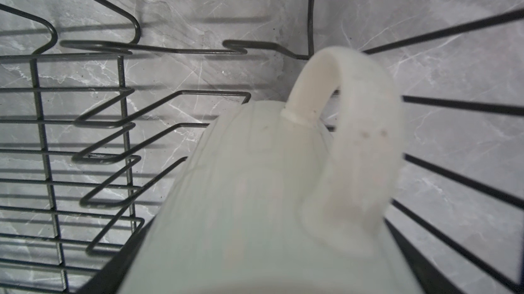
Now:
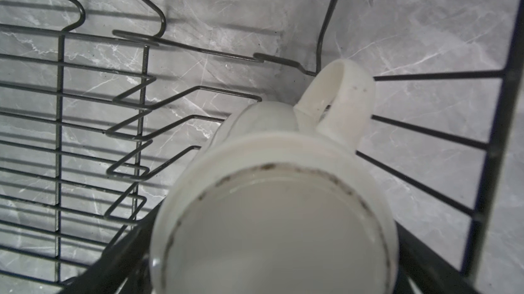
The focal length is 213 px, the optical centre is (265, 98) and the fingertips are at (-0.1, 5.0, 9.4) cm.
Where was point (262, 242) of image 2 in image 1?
out of view
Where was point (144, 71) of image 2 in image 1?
[121, 84]
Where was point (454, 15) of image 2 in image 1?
out of view
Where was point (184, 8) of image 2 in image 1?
[170, 13]
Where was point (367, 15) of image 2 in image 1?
out of view
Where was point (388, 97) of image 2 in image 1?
[409, 88]
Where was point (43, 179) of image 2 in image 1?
[39, 212]
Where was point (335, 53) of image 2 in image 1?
[343, 44]
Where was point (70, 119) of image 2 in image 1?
[64, 145]
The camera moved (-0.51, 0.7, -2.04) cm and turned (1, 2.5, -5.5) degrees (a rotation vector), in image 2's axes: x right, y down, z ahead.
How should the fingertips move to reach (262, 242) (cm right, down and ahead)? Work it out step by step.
Same point in image 1: out of view, so can't triangulate
Depth ≈ 6.3 cm
Right of the camera ≈ -0.1 cm
Down from the camera ≈ 4.0 cm
From the fingertips = (right, down, depth) - fingertips = (-0.1, 4.0, 6.3) - (-0.1, 5.0, 9.4) = (0.0, -1.0, -3.1) cm
Would closing now pinch that exact spot? no
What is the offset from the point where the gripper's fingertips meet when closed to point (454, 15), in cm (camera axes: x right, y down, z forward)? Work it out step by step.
Same point in image 1: out of view, so can't triangulate
Depth ≈ 17.9 cm
Right of the camera ≈ 15.8 cm
Down from the camera ≈ -6.6 cm
From the fingertips = (right, down, depth) - fingertips = (15.8, -6.6, 17.9) - (-0.1, 5.0, 9.4) = (15.9, -11.6, 8.5) cm
Would closing now pinch that exact spot? no
